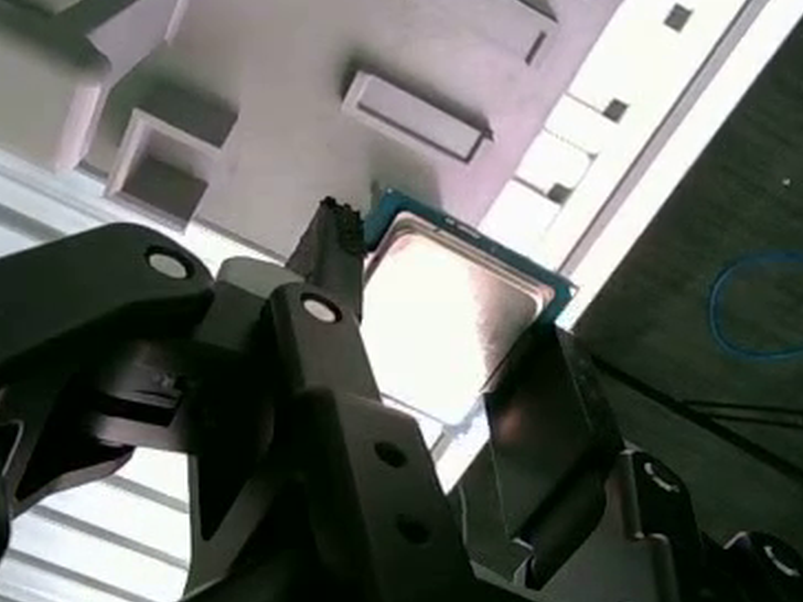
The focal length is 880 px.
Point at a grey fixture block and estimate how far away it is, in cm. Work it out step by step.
Position in the image: (376, 102)
Opposite edges: (348, 88), (477, 155)
Size in the image = √((477 - 348)² + (155 - 88)²) = 145 px
True size ≈ 5.6 cm
Distance = focal length · true size / size in the image = 880 · 5.6 / 145 = 34.0 cm
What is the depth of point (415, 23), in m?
0.32
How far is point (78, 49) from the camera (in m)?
0.20
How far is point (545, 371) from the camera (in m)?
0.15
